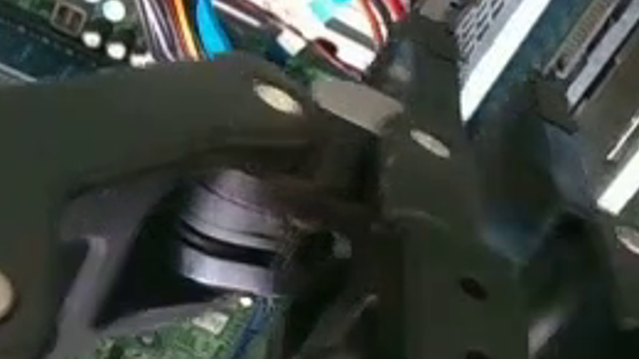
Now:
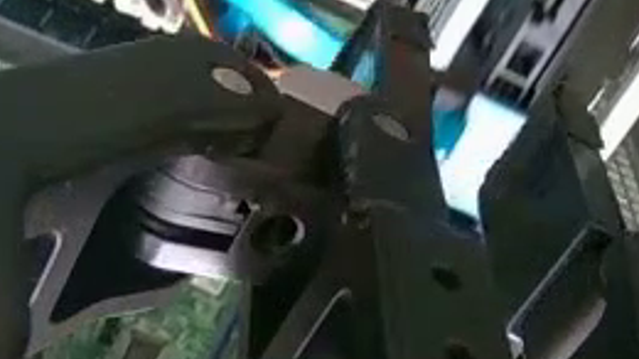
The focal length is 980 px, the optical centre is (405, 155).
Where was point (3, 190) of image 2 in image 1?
on the gripper
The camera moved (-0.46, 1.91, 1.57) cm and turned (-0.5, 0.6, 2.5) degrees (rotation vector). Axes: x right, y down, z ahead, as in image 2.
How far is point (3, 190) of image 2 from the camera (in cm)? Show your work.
Match in image 1: it moves with the camera, so can't triangulate
Depth ≈ 7.9 cm
